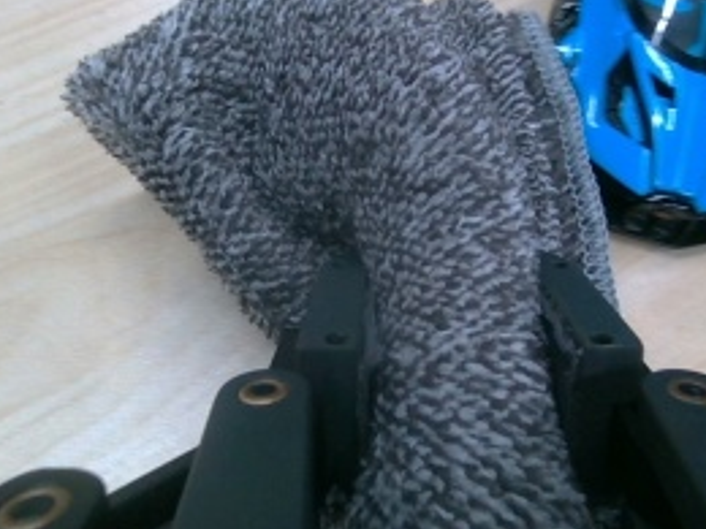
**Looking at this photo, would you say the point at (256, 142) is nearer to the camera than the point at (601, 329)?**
No

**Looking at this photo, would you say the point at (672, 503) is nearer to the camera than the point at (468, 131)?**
Yes

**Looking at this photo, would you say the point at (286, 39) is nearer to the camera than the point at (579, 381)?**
No

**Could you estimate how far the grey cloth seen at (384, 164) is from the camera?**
88 mm

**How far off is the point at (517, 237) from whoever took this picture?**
83 mm

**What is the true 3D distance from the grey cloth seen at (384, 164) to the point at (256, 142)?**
21 mm

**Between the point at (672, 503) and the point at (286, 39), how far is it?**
81 mm

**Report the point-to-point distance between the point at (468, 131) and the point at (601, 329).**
35 mm

